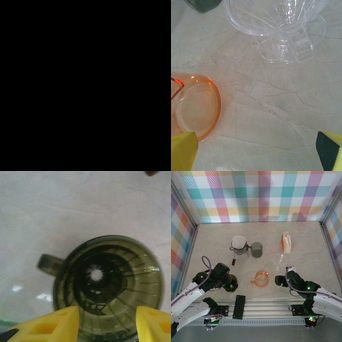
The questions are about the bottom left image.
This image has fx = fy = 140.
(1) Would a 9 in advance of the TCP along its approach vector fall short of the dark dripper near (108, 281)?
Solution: No
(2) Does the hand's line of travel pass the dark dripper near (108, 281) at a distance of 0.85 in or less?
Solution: No
